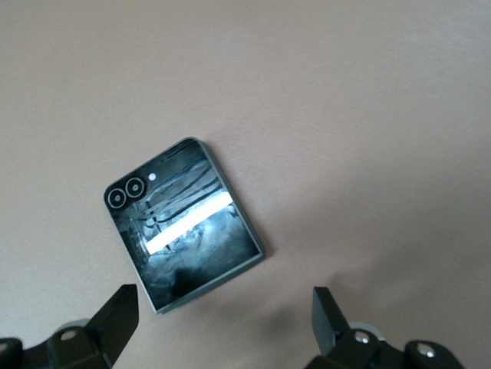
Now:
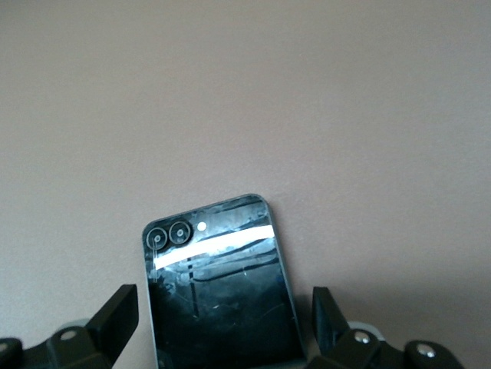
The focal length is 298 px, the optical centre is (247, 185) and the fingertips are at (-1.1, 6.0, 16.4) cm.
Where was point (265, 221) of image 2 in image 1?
[204, 157]
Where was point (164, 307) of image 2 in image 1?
[139, 250]
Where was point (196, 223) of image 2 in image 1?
[146, 175]
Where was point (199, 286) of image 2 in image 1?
[164, 225]
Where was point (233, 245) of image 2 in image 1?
[182, 185]
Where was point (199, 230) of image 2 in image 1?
[151, 180]
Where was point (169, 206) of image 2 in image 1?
[121, 169]
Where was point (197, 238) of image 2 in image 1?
[151, 188]
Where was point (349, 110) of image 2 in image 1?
[259, 42]
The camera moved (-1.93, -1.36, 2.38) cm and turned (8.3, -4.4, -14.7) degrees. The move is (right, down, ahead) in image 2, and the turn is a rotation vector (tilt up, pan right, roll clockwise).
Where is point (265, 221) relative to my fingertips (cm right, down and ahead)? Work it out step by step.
In image 1: (204, 157)
Lens distortion: small
Corrected for the turn = (204, 157) rotated by (-8.3, 4.4, 14.7) degrees = (230, 193)
Disparity in x = 230 - 265 = -35 px
Pixels from centre = 230 - 247 = -17 px
Depth = (focal length * move right - pixels from centre * move ahead) / disparity = (298 * (-1.93) - (-17) * 2.38) / (-35) = (-575.14 - (-40.46)) / (-35) = -534.68 / (-35) = 15.3 cm
Right of the camera = (x - centre x) * depth / focal length = (265 - 247) * 15.3 / 298 = 0.9 cm
Down from the camera = (y - centre y) * depth / focal length = (221 - 185) * 15.3 / 298 = 1.8 cm
From the fingertips = (right, down, depth) - fingertips = (0.9, 1.8, 15.3) - (-1.1, 6.0, 16.4) = (2.0, -4.2, -1.1) cm
Would closing now pinch that exact spot? no
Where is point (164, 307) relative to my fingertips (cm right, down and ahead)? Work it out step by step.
In image 1: (139, 250)
Lens distortion: small
Corrected for the turn = (139, 250) rotated by (-8.3, 4.4, 14.7) degrees = (142, 267)
Disparity in y = 267 - 307 = -40 px
Pixels from centre = 267 - 185 = 82 px
Depth = (focal length * move down - pixels from centre * move ahead) / disparity = (298 * (-1.36) - 82 * 2.38) / (-40) = (-405.28 - 195.16) / (-40) = -600.44 / (-40) = 15.0 cm
Right of the camera = (x - centre x) * depth / focal length = (164 - 247) * 15.0 / 298 = -4.2 cm
Down from the camera = (y - centre y) * depth / focal length = (307 - 185) * 15.0 / 298 = 6.1 cm
From the fingertips = (right, down, depth) - fingertips = (-4.2, 6.1, 15.0) - (-1.1, 6.0, 16.4) = (-3.1, 0.1, -1.4) cm
Would closing now pinch that exact spot? maybe
